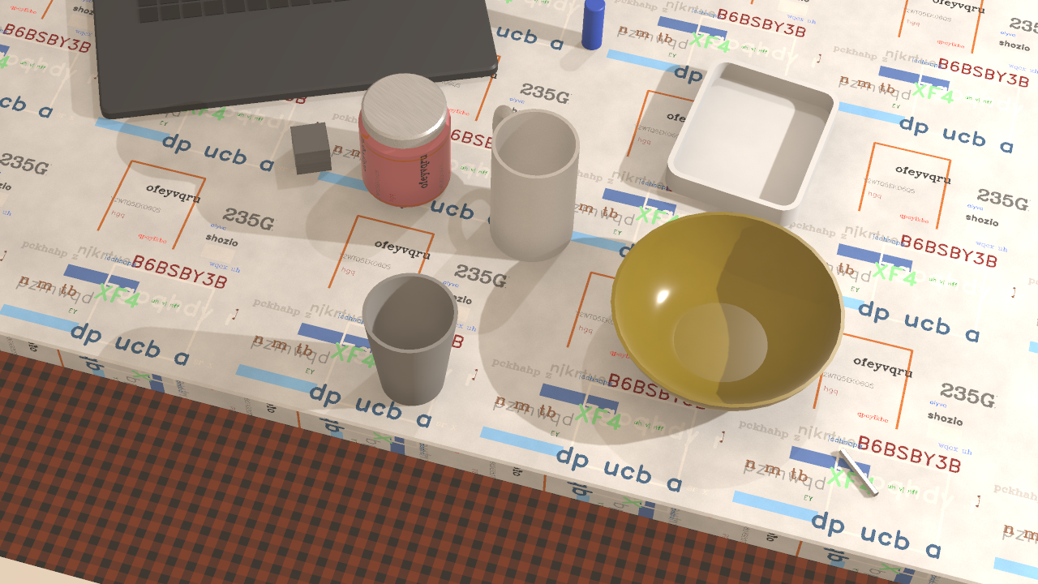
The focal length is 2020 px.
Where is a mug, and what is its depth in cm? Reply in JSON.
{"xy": [527, 200], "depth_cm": 158.0}
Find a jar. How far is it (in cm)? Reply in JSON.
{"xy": [405, 140], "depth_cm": 160.0}
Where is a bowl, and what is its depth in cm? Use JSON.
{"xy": [727, 311], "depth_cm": 162.2}
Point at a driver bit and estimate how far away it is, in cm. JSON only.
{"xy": [859, 472], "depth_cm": 154.2}
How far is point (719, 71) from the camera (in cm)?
175.1
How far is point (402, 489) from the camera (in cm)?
228.8
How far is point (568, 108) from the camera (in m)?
1.740
